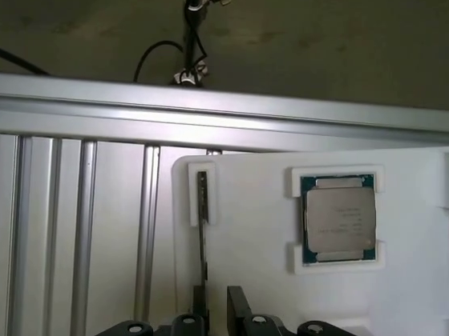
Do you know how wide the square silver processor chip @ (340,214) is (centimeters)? Something like 4.2 cm.
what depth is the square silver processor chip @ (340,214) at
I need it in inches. Approximately 7.3 in.
